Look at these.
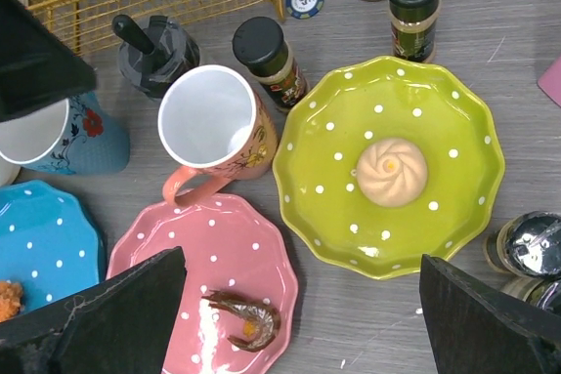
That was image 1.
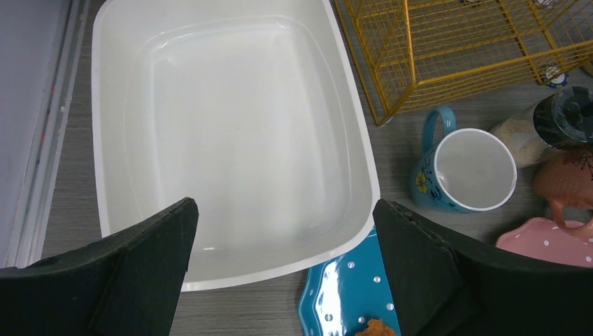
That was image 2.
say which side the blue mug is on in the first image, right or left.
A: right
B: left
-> B
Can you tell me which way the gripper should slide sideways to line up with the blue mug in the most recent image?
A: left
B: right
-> B
